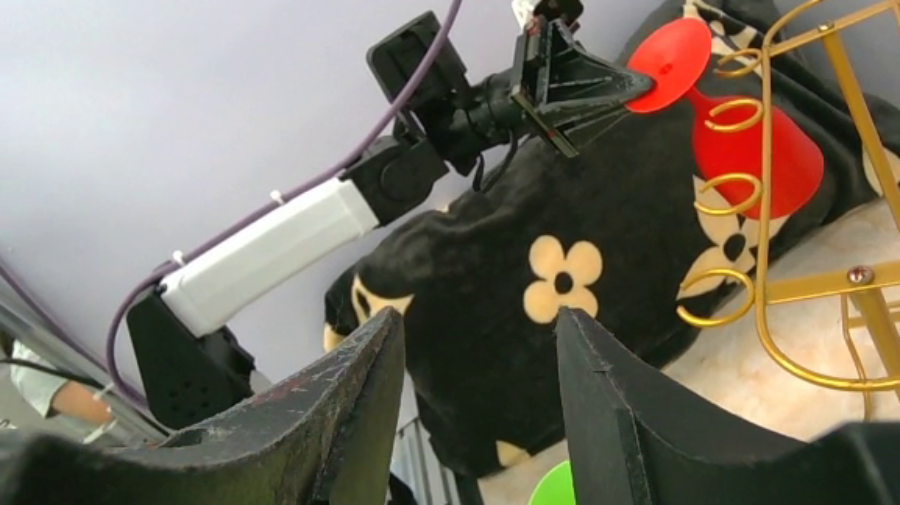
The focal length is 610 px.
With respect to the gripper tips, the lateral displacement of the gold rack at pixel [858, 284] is 0.142 m to the right.
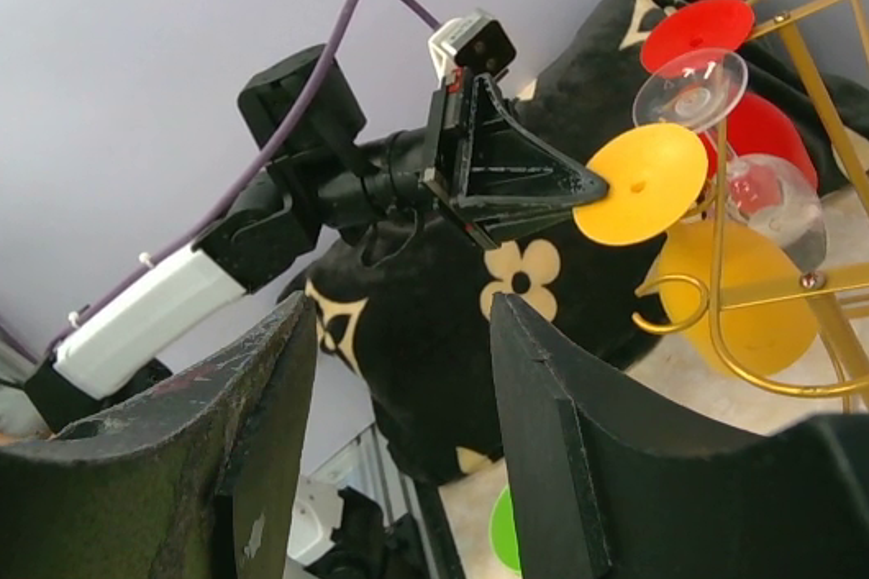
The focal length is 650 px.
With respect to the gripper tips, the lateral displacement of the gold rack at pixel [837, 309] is 0.166 m to the right.
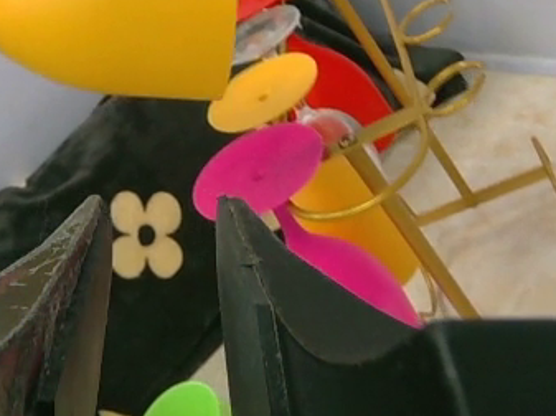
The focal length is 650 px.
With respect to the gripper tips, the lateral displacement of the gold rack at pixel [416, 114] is 0.116 m to the right.
